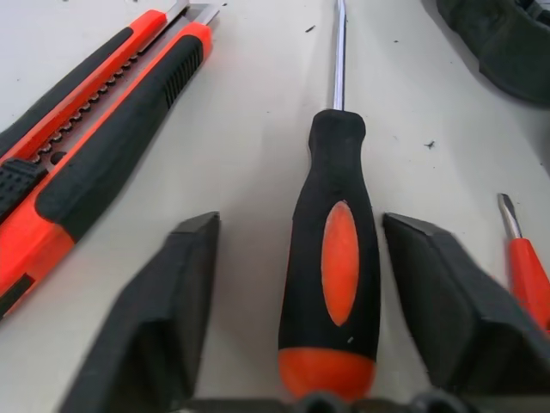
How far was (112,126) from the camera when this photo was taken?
0.326ft

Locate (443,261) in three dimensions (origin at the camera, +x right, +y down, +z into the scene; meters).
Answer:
(0.037, 0.012, 0.074)

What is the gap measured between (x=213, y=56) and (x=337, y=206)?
0.290 feet

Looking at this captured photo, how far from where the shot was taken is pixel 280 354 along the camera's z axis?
8.0cm

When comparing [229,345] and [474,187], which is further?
[474,187]

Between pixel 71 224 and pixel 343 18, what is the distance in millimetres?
143

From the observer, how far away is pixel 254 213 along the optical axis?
0.104 meters

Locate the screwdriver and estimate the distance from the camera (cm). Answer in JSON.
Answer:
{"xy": [331, 259], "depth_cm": 8.1}

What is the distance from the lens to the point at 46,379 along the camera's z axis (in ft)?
0.256

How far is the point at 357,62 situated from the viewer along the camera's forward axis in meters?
0.143

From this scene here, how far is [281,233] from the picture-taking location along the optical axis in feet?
0.337

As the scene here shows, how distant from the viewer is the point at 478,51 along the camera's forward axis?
0.143 meters

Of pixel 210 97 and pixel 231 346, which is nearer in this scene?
pixel 231 346

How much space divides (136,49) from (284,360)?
4.59 inches

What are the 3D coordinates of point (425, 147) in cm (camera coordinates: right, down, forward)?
(5.5, -2.2, 12.3)

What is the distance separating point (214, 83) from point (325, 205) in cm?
7.2

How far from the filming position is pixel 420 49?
0.154 meters

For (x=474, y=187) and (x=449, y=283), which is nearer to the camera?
(x=449, y=283)
